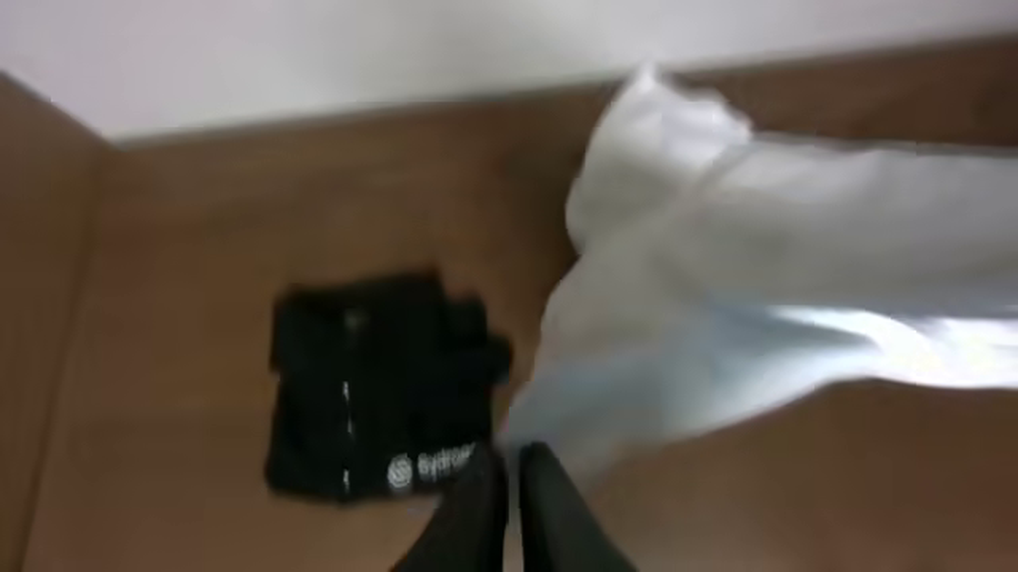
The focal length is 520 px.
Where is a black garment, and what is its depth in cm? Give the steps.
Pixel: (390, 359)
Edges: (384, 495), (394, 277)
Apparent span = √((394 − 384)² + (495 − 277)²) = 218 px
Real span ≈ 21.5 cm
Depth = focal length × real span / apparent span = 520 × 21.5 / 218 = 51.3 cm
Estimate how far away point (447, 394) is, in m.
0.497
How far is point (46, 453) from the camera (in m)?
0.560
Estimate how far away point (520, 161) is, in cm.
59.9
